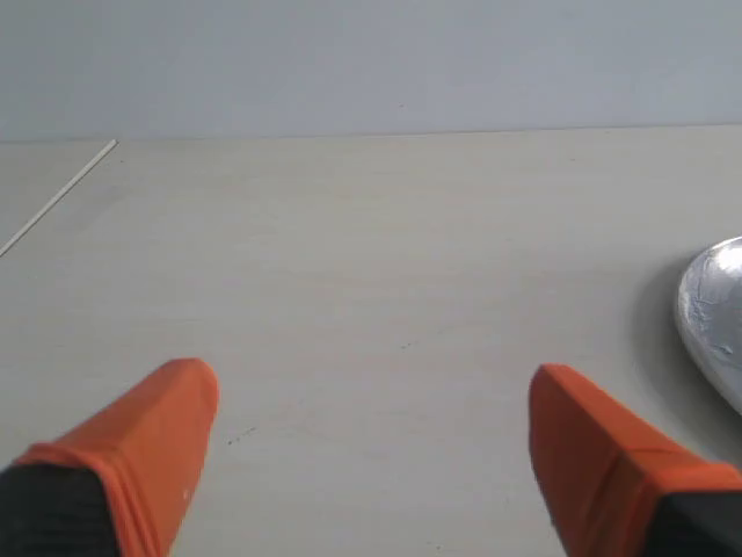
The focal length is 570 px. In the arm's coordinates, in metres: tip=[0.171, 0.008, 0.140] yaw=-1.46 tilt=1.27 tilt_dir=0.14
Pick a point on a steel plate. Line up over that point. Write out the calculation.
Steel plate: pixel (718, 315)
Where the gripper would land: below the picture
Error right in the picture ≈ 0.207 m
Error up in the picture ≈ 0.192 m
Picture right, in the arm's axes = (cos(yaw), sin(yaw)) = (cos(-1.46), sin(-1.46)) = (0.111, -0.994)
Picture up, in the arm's axes = (-sin(yaw), cos(yaw)) = (0.994, 0.111)
Move = error right × picture right + error up × picture up = 0.207 × (0.111, -0.994) + 0.192 × (0.994, 0.111) = (0.214, -0.184) m
Goal = tip + move = (0.171, 0.008) + (0.214, -0.184) = (0.385, -0.176) m
Length of the move = √(0.214² + (-0.184)²) = 0.282 m
Already lined up (within 0.02 m)? 0.282 ≥ 0.02, so no
